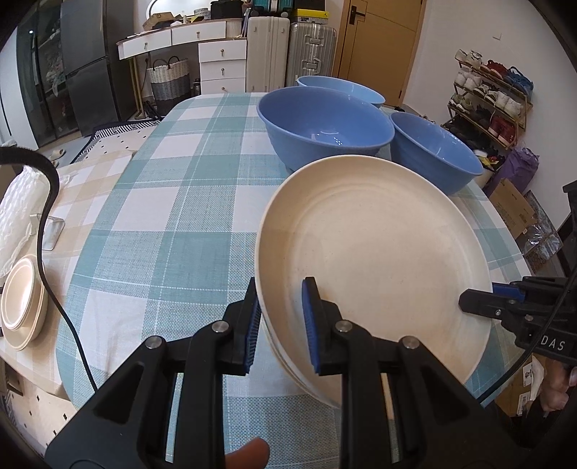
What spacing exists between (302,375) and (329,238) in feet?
0.293

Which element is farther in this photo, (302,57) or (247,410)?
(302,57)

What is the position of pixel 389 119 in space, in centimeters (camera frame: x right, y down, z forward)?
(16.0, -15.6, 27.4)

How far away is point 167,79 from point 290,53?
45.78 inches

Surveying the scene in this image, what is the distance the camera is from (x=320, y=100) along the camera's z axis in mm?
346

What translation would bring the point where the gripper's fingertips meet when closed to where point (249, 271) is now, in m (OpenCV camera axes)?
(-0.034, 0.014, 0.093)

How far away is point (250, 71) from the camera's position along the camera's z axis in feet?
5.388

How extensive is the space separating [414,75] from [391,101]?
58.6 cm

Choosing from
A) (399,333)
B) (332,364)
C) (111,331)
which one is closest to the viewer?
(332,364)

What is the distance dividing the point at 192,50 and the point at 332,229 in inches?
93.66

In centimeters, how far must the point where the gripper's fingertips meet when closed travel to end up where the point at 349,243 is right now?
5.3

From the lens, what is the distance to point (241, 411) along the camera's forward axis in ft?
0.429

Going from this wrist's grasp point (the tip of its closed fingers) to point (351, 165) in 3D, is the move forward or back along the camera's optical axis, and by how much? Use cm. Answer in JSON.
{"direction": "forward", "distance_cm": 3.2}

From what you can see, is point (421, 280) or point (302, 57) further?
point (302, 57)

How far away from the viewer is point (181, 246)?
23.6cm

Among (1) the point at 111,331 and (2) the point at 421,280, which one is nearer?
(2) the point at 421,280

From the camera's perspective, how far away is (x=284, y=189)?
140mm

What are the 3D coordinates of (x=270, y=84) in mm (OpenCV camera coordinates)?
(-110, -1322, 1775)

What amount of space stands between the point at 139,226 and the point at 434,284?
330mm

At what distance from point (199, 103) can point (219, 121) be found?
17.1 cm

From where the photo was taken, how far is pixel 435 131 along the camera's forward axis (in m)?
0.342

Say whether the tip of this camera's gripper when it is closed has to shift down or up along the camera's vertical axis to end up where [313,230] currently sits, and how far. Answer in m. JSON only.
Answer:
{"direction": "up", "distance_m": 0.031}

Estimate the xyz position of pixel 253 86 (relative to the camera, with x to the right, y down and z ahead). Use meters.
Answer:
(-0.266, -1.295, 1.771)

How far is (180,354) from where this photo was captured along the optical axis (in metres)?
0.061

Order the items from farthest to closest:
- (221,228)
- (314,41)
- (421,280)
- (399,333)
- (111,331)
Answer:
(314,41) > (221,228) > (111,331) > (421,280) > (399,333)

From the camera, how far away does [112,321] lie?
164 mm

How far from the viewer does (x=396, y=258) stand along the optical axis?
143 mm
